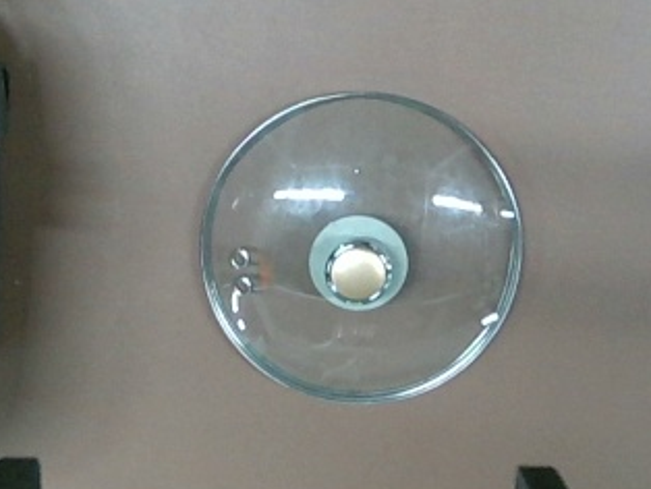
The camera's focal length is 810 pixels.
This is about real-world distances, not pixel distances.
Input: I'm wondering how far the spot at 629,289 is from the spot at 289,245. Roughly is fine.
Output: 10 inches
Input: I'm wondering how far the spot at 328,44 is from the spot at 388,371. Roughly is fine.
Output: 10 inches
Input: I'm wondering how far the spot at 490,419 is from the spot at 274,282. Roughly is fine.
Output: 8 inches
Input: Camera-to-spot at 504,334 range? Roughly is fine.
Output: 24 inches
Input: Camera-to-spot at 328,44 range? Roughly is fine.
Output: 23 inches
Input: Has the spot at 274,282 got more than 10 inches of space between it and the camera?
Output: yep
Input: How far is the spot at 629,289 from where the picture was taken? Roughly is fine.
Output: 24 inches
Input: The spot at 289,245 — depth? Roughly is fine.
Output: 24 inches
